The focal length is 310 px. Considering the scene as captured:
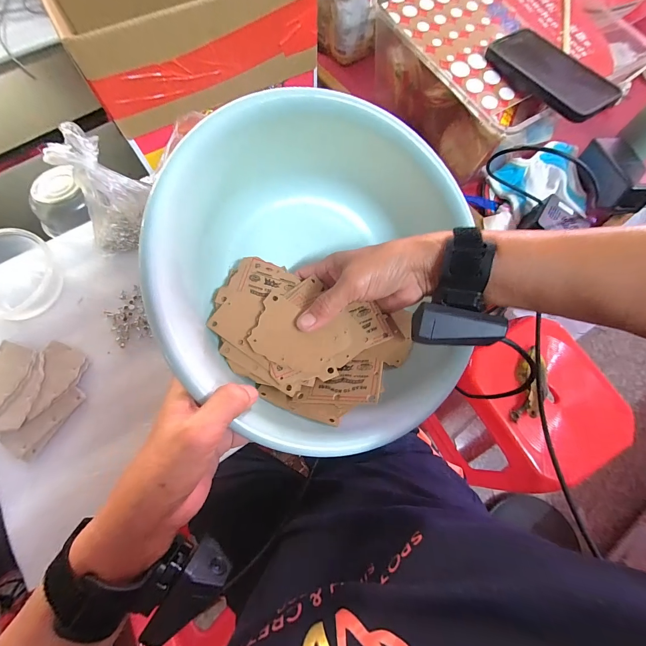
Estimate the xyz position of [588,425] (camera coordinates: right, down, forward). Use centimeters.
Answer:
(55.0, 21.1, 64.2)

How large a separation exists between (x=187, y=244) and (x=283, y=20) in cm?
32.6

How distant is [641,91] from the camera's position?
625 millimetres

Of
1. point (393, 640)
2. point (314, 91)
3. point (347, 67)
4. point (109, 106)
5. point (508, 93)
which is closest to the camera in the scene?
point (393, 640)

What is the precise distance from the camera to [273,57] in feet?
1.326

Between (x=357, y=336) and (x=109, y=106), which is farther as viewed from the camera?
(x=109, y=106)

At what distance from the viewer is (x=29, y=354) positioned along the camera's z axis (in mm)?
361

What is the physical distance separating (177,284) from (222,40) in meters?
0.319

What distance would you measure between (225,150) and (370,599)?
342 millimetres

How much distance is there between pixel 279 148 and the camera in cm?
28.3

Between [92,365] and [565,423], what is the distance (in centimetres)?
86.0

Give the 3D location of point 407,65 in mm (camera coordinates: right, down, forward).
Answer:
(132, -403, 485)

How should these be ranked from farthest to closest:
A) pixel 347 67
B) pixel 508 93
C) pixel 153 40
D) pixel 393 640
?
1. pixel 347 67
2. pixel 508 93
3. pixel 153 40
4. pixel 393 640

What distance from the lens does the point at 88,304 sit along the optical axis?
1.325ft

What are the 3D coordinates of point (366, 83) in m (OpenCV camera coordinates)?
(0.087, -0.481, 0.622)

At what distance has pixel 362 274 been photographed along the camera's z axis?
253mm

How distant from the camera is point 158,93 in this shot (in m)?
0.379

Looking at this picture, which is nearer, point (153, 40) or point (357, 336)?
point (357, 336)

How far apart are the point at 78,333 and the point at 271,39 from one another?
442mm

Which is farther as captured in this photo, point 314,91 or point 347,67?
point 347,67

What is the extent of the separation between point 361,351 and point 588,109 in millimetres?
411

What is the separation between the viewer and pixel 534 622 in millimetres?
146

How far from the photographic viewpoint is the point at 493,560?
0.180 meters
